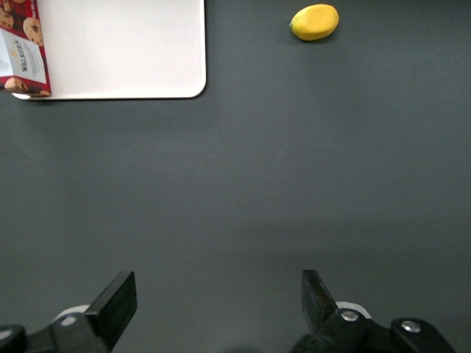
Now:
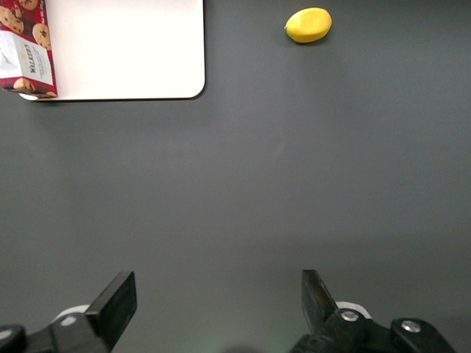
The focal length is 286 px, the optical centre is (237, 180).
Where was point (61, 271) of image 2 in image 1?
[59, 275]
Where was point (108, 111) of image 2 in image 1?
[105, 111]
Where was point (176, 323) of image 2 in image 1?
[177, 325]
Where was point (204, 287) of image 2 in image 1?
[206, 290]
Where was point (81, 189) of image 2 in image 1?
[78, 192]
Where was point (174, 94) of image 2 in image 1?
[174, 94]
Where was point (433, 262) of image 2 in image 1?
[435, 264]
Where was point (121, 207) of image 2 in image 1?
[120, 210]
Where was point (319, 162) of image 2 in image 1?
[323, 165]
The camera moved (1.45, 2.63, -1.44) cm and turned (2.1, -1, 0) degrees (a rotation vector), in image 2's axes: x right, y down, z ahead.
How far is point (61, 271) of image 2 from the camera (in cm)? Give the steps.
Match in image 1: (59, 275)
Lens distortion: small
With the camera's turn undone = (59, 275) rotated by (-2.1, 1, 0) degrees = (64, 286)
Parallax in y = 286 - 271 = 15 px
Pixels from centre = 286 - 180 = 106 px
Depth = (focal length × move down - pixels from centre × move ahead) / parallax = (286 × 2.63 - 106 × (-1.44)) / 15 = (752.18 - (-152.64)) / 15 = 904.82 / 15 = 60.3 cm
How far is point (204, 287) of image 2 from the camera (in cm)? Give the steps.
Match in image 1: (206, 290)
Lens distortion: small
With the camera's turn undone = (206, 290) rotated by (-2.1, 1, 0) degrees = (211, 302)
Parallax in y = 302 - 287 = 15 px
Pixels from centre = 302 - 180 = 122 px
Depth = (focal length × move down - pixels from centre × move ahead) / parallax = (286 × 2.63 - 122 × (-1.44)) / 15 = (752.18 - (-175.68)) / 15 = 927.86 / 15 = 61.9 cm
